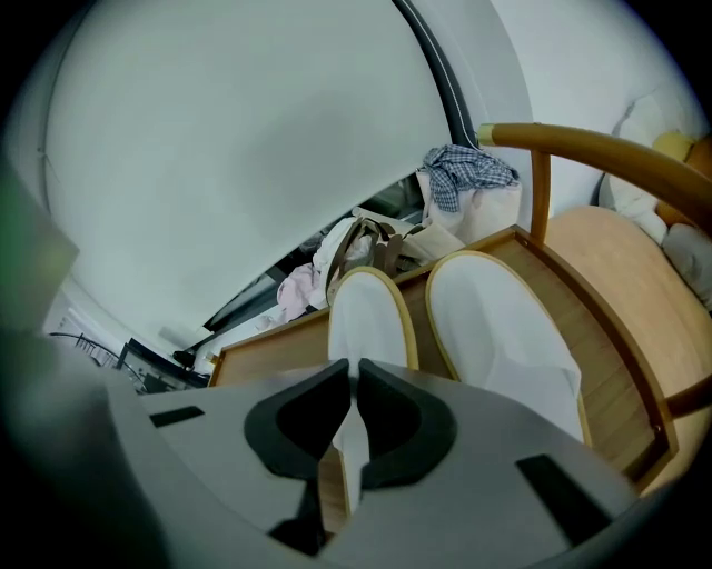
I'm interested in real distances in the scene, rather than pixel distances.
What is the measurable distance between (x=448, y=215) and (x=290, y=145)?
0.510 metres

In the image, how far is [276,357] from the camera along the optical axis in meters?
0.253

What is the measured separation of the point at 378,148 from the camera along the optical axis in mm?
436

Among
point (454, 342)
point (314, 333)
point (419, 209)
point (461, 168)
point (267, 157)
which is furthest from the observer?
point (419, 209)

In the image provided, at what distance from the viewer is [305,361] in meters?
0.219

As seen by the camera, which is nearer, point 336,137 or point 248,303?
point 336,137

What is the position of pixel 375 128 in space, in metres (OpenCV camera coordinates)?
(0.054, -0.450, 0.392)

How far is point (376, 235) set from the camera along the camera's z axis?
0.471m

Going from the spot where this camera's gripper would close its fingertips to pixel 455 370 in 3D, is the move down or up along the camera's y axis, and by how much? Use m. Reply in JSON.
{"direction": "down", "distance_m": 0.024}

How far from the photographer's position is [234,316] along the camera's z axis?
1.076 m

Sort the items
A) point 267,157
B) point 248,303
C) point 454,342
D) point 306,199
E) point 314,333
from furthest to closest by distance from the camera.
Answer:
point 248,303, point 306,199, point 267,157, point 314,333, point 454,342

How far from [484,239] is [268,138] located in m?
0.568

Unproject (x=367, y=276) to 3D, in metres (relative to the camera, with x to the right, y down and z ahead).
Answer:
(0.010, -0.005, 0.166)

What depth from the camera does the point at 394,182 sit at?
20.57 inches

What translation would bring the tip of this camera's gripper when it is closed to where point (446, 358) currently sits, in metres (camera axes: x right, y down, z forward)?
(0.088, 0.017, 0.027)

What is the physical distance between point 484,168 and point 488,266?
31.6 centimetres

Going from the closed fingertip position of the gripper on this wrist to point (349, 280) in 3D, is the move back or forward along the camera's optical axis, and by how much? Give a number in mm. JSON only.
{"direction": "forward", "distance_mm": 72}

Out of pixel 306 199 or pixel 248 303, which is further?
pixel 248 303

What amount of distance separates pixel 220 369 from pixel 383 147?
2.488 feet

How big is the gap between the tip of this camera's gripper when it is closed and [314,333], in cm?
15.2

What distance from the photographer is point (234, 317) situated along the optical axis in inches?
41.91

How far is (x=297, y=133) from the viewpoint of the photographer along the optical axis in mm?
368

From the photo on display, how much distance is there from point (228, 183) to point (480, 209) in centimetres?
72.8

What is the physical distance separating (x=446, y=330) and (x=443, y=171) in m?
0.458

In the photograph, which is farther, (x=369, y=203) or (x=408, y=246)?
(x=369, y=203)

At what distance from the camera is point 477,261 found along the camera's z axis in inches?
6.15

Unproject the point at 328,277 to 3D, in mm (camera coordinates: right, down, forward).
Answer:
(-86, -11, 503)
